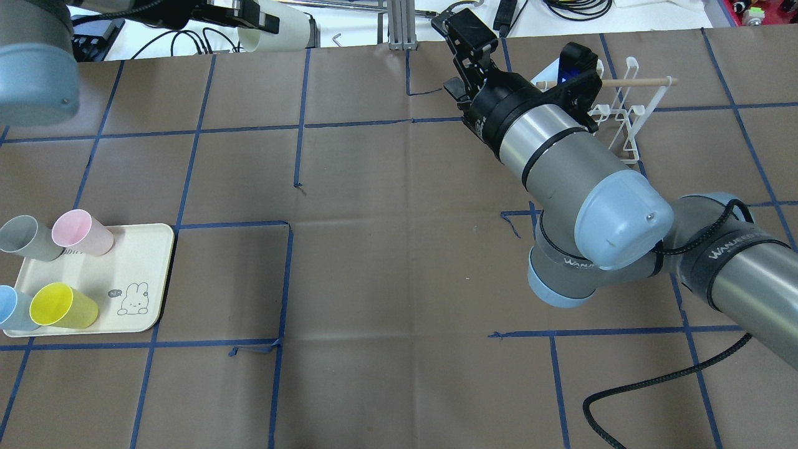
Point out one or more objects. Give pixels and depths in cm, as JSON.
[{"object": "pink cup", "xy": [76, 231], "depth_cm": 86.1}, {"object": "aluminium frame post", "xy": [401, 14], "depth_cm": 97.4}, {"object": "grey cup", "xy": [22, 236], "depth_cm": 85.5}, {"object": "yellow cup", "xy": [60, 305], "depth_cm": 81.2}]
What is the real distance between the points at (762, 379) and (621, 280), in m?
0.512
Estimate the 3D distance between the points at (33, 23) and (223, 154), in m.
0.628
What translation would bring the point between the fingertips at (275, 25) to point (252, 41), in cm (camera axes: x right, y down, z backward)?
-4.5, 0.6, -3.9
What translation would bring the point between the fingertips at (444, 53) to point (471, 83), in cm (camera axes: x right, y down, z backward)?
2.2, 5.9, 6.7
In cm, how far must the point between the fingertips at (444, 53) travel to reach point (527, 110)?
17.3
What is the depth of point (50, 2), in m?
0.375
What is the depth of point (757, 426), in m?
0.701
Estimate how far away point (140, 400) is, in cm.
76.7
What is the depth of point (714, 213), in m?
0.425
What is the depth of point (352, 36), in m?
1.207
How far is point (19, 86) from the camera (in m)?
0.346
